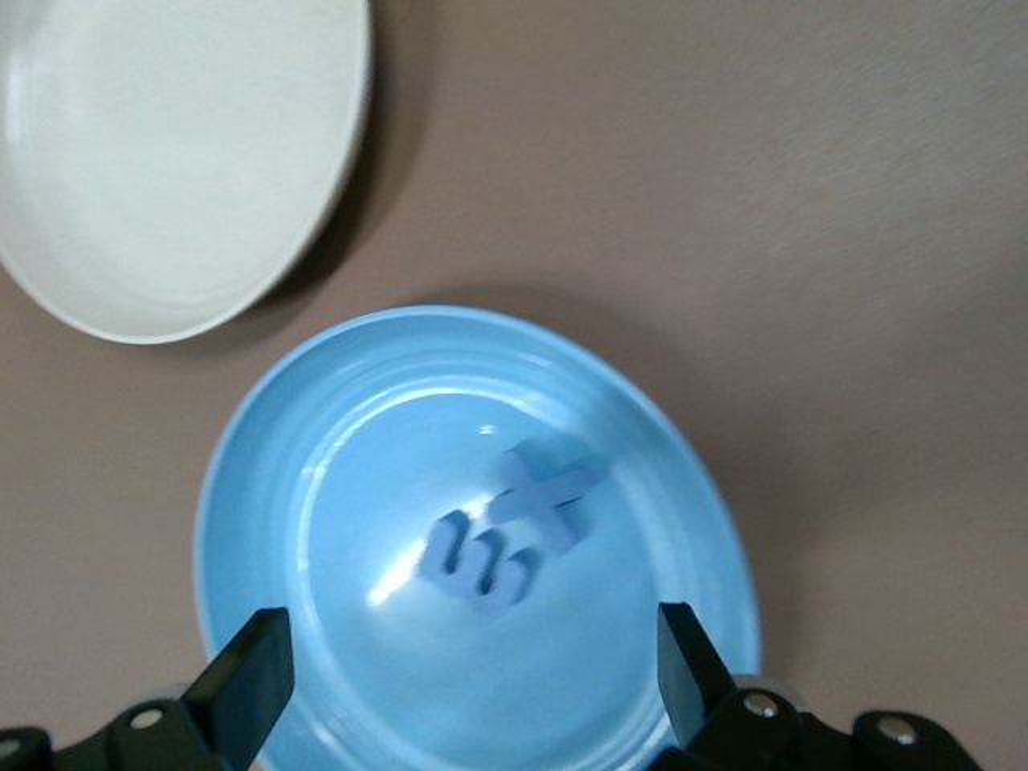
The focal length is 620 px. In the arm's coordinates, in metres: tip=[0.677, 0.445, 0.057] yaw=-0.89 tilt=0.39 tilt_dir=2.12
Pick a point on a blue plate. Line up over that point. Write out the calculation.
Blue plate: pixel (469, 509)
Spot straight below the gripper: (542, 552)
Gap right in the picture ≈ -0.027 m
Gap up in the picture ≈ 0.013 m
Picture right, in the arm's axes = (cos(yaw), sin(yaw)) = (cos(-0.89), sin(-0.89)) = (0.629, -0.777)
Picture up, in the arm's axes = (-sin(yaw), cos(yaw)) = (0.777, 0.629)
Move = gap right * picture right + gap up * picture up = -0.027 * (0.629, -0.777) + 0.013 * (0.777, 0.629) = (-0.007, 0.029) m
New position = tip + move = (0.677, 0.445) + (-0.007, 0.029) = (0.670, 0.474) m
Length of the move = sqrt((-0.007)^2 + 0.029^2) = 0.030 m
Lined up before the move (within 0.02 m)? 0.030 >= 0.02, so no
